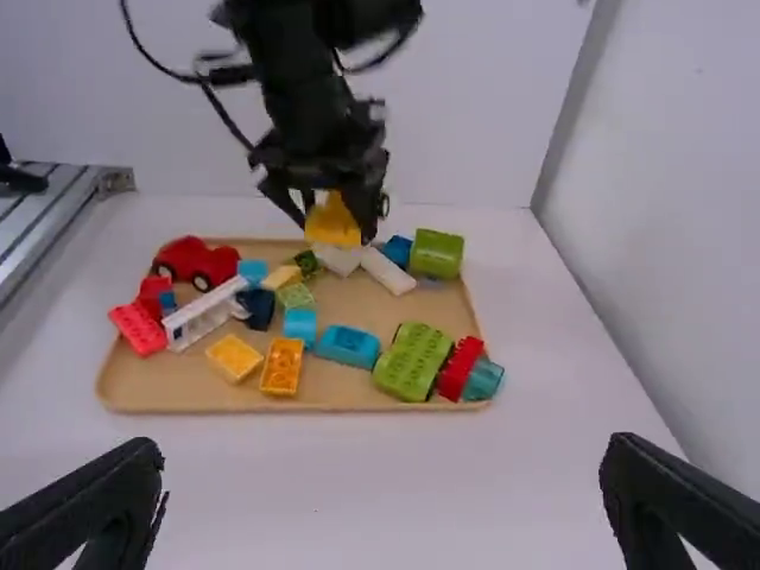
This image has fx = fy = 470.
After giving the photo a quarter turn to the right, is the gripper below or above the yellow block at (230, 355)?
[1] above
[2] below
2
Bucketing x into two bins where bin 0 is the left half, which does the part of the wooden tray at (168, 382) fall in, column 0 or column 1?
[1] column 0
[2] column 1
1
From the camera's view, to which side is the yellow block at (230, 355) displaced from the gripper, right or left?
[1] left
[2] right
1
